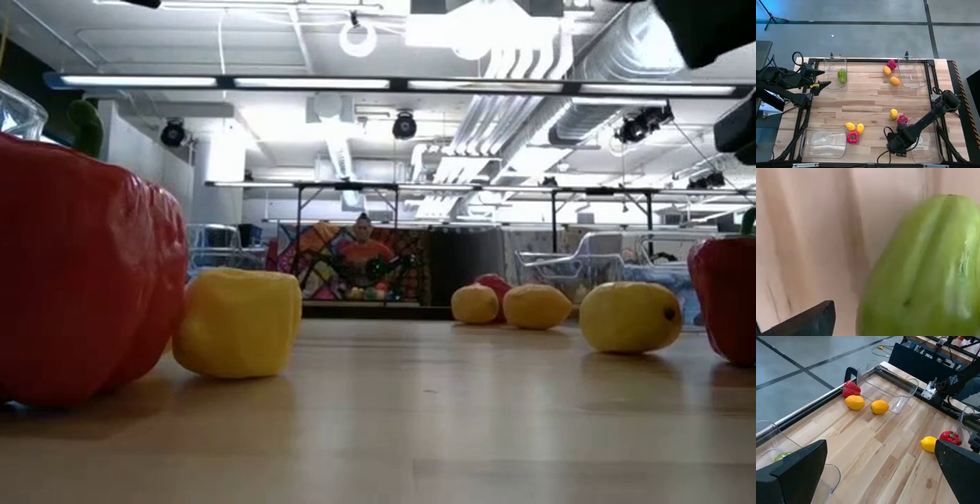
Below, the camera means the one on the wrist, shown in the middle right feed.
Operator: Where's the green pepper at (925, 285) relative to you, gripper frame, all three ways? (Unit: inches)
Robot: right 0.0 inches, up 0.7 inches, back 0.5 inches
